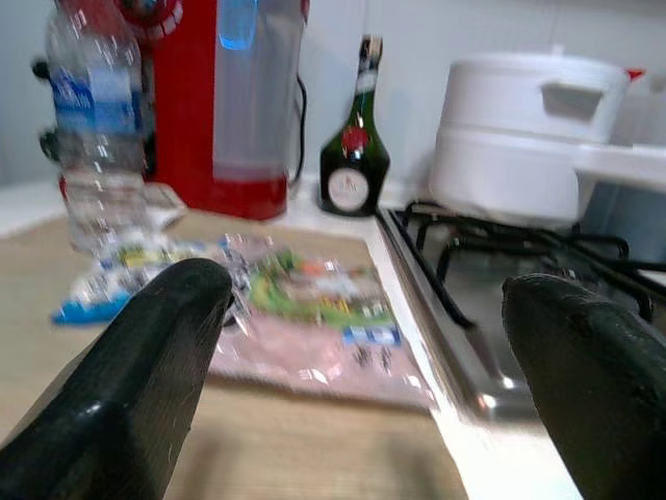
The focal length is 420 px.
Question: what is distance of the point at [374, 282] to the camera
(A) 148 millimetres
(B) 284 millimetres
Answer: B

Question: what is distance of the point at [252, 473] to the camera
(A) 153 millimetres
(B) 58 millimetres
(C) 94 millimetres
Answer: A

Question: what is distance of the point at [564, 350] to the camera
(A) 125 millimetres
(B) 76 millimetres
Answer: B

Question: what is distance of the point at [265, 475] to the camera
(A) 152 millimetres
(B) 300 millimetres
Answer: A

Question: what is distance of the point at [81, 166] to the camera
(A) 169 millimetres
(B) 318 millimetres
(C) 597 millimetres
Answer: B

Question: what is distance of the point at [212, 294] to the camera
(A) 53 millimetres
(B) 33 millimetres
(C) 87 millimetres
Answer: C

